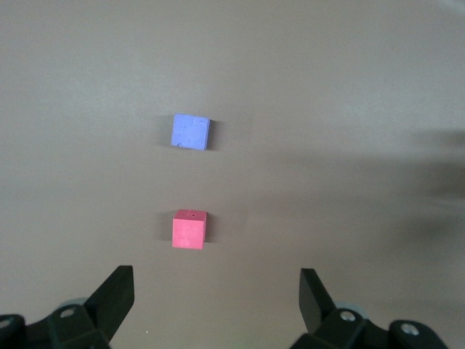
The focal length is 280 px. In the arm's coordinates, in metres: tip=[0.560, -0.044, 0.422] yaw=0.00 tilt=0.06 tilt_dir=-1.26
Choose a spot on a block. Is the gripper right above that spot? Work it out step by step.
Block: pixel (189, 134)
Going straight down, the gripper lands at: (226, 178)
Gap right in the picture ≈ -0.063 m
Gap up in the picture ≈ 0.091 m
Picture right, in the arm's axes = (cos(yaw), sin(yaw)) = (cos(0.00), sin(0.00)) = (1.000, 0.000)
Picture up, in the arm's axes = (-sin(yaw), cos(yaw)) = (0.000, 1.000)
Move = gap right * picture right + gap up * picture up = -0.063 * (1.000, 0.000) + 0.091 * (0.000, 1.000) = (-0.063, 0.091) m
Target = tip + move = (0.560, -0.044) + (-0.063, 0.091) = (0.497, 0.047) m
Length of the move = sqrt((-0.063)^2 + 0.091^2) = 0.111 m
Lined up (within 0.02 m)? 0.111 >= 0.02, so no
